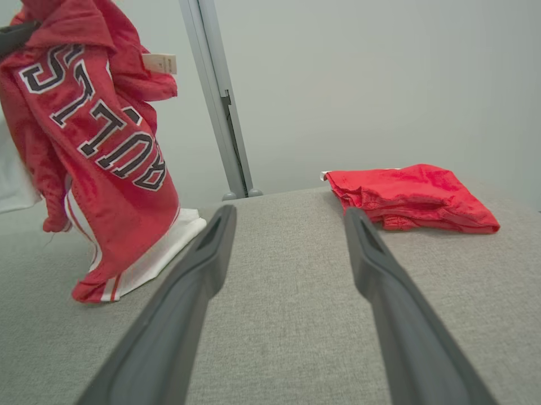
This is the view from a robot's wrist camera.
<question>closer one? the point at (327,388) / the point at (435,133)</question>
<answer>the point at (327,388)</answer>
<question>How far does the point at (287,384) lie from the point of view of this shot?</question>
<answer>180 mm</answer>
<question>For this image, is the point at (101,211) less than 600 mm away from the camera? True or false?</question>
<answer>true</answer>
